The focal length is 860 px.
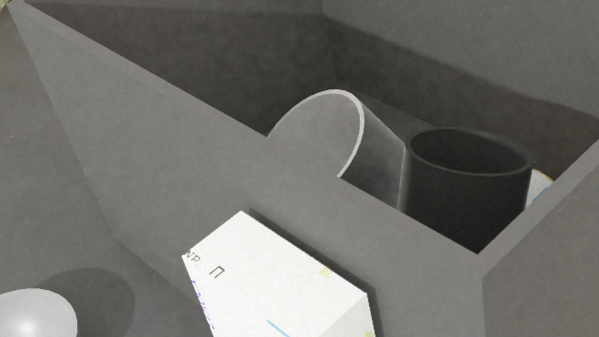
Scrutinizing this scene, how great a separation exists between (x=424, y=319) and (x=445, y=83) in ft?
1.13

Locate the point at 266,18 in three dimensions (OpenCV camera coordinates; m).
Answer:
(-0.027, -0.123, 0.708)

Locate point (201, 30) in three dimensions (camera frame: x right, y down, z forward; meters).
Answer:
(-0.076, -0.107, 0.666)

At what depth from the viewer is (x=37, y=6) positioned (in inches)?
22.15

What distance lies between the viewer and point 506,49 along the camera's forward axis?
0.61m

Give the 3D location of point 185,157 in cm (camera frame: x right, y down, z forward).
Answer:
(-6.3, -0.6, 47.5)

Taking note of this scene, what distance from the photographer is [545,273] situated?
1.175 feet

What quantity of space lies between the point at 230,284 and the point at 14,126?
518mm

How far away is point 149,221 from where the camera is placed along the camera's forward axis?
0.60m

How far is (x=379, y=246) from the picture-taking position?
14.32 inches

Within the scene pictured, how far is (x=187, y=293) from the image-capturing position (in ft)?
2.07

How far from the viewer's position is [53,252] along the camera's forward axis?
2.292 feet

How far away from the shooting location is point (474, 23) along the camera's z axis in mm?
619

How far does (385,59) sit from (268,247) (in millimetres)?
346

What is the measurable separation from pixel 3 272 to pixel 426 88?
14.73 inches

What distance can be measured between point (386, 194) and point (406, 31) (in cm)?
20.9

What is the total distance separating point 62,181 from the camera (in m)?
0.77
